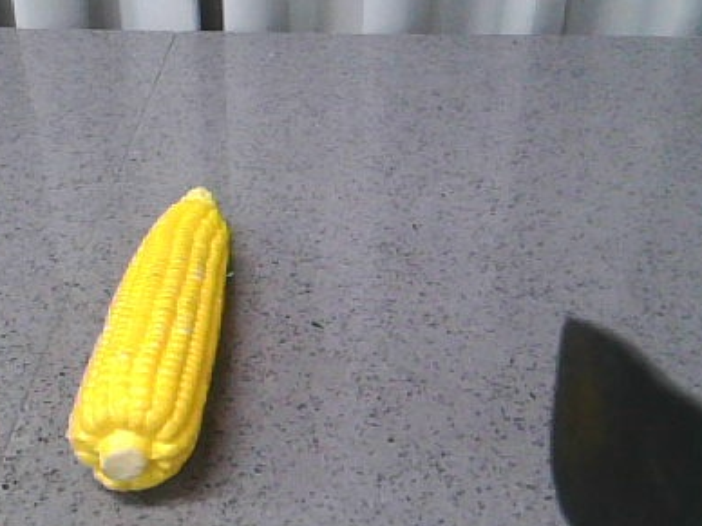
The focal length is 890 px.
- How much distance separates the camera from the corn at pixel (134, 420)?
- Approx. 31.4 centimeters
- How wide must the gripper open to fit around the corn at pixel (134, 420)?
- Approx. 4.5 centimeters
